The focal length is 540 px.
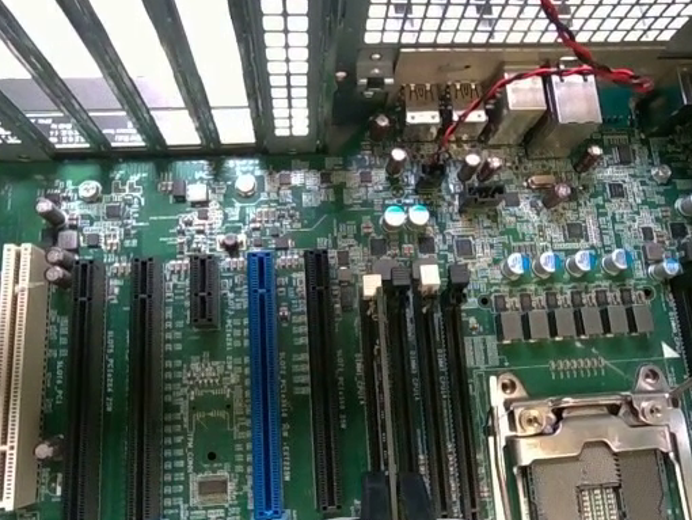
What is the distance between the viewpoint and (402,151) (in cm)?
20.3

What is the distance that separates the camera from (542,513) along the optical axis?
18.0cm

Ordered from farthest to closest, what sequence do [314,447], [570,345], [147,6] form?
[570,345] → [314,447] → [147,6]

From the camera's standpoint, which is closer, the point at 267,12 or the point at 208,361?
the point at 267,12

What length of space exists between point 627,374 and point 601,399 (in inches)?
0.65

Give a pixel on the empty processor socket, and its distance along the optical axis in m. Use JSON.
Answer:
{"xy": [594, 484], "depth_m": 0.184}

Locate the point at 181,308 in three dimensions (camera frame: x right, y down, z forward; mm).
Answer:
(-60, 18, 194)

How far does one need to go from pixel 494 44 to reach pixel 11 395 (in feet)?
0.656

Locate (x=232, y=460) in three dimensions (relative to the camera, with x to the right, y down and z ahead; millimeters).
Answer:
(-39, 69, 181)

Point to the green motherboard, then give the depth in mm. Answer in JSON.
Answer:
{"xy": [206, 402], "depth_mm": 185}

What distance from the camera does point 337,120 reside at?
217 mm

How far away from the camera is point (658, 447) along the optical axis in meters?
0.186

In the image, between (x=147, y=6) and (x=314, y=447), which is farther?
(x=314, y=447)

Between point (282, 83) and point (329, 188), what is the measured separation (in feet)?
0.168

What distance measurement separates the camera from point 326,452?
0.177m

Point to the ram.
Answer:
[386,388]

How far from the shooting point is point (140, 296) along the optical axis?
0.606 ft

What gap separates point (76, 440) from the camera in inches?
6.81

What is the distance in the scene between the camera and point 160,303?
0.189 meters

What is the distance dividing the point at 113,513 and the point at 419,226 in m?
0.146
